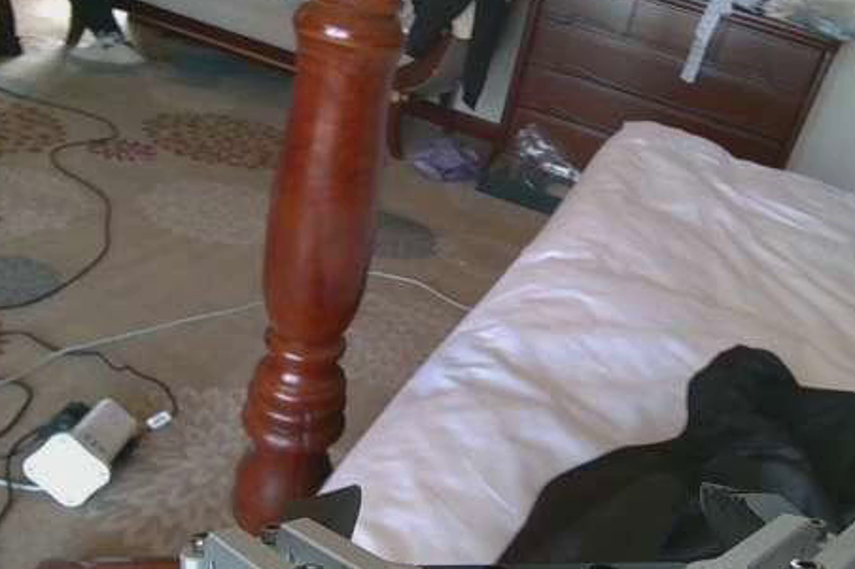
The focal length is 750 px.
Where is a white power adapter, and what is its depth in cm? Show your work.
Position in the image: (70, 465)
Edge pixels: (45, 490), (128, 415)
Size in pixels = √((128 − 45)² + (490 − 415)²) = 112 px
Real size ≈ 16.9 cm
Depth = focal length × real size / size in pixels = 750 × 16.9 / 112 = 113.2 cm
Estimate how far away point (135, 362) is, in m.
1.488
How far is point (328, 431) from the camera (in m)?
0.750
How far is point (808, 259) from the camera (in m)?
1.088
